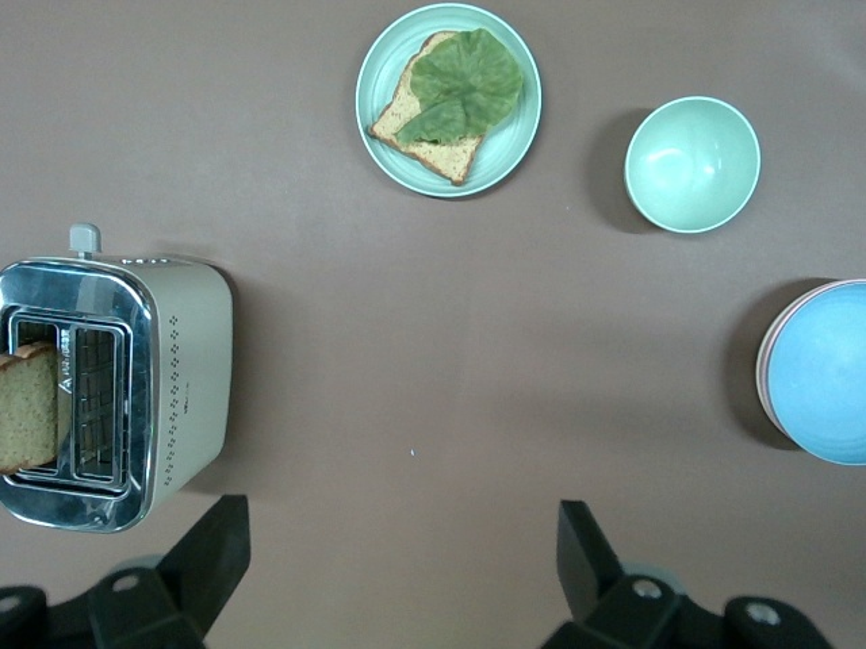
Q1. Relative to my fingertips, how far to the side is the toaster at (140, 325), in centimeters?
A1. 24.7 centimeters to the left, more or less.

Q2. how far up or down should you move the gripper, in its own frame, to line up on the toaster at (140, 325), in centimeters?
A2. The gripper should go 4.1 centimeters up.

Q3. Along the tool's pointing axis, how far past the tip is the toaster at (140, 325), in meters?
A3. About 0.291 meters, forward only.

